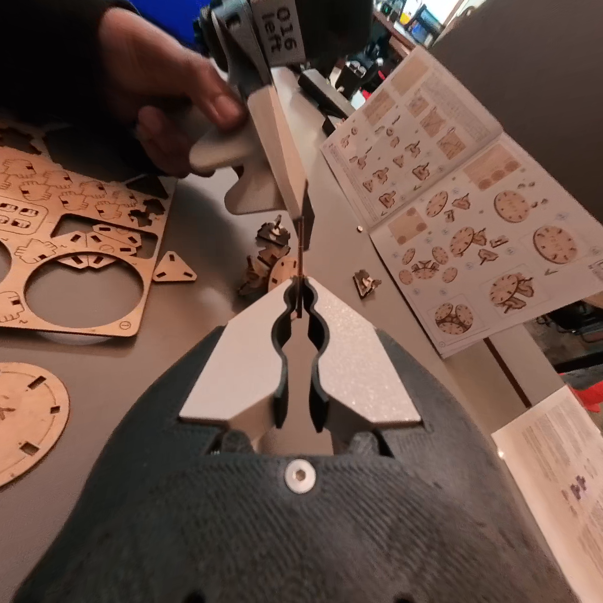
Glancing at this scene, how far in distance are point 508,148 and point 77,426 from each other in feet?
1.361

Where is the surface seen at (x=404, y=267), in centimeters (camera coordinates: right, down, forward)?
(12.9, -4.2, 31.6)

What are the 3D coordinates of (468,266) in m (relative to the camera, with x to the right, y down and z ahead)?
(0.183, -0.038, 0.276)

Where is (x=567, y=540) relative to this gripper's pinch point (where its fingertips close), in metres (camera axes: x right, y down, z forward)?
(0.259, 0.247, 0.094)

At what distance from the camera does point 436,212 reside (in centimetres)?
29.9

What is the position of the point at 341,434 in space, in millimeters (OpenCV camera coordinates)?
(12, 39, 74)

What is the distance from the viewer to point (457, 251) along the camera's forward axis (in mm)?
283

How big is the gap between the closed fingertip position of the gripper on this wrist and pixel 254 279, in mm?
59

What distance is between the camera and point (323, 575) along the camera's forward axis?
0.039m

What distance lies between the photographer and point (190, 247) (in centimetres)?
20.4

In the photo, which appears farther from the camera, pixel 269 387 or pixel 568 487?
pixel 568 487

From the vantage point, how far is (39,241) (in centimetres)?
14.9

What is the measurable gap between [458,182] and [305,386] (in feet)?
0.930

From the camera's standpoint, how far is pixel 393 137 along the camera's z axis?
0.338 meters

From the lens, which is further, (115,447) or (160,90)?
(160,90)

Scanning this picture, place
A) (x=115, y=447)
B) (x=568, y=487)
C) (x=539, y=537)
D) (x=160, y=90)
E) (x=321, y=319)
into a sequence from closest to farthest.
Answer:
(x=115, y=447), (x=321, y=319), (x=160, y=90), (x=539, y=537), (x=568, y=487)

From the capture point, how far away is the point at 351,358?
0.268 feet

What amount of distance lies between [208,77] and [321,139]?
34.2cm

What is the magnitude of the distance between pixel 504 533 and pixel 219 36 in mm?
220

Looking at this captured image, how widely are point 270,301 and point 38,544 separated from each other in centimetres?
13.3

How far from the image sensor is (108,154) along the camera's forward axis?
0.698 feet

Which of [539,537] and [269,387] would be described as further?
[539,537]

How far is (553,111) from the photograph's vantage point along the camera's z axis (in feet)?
0.869

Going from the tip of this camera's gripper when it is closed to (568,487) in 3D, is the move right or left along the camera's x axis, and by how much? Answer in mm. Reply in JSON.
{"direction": "right", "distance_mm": 303}

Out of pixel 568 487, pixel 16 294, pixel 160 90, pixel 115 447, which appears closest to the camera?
pixel 115 447

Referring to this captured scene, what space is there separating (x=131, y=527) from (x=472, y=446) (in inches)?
2.79

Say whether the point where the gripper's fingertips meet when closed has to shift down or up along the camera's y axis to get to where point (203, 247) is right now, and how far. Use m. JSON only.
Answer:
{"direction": "up", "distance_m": 0.030}
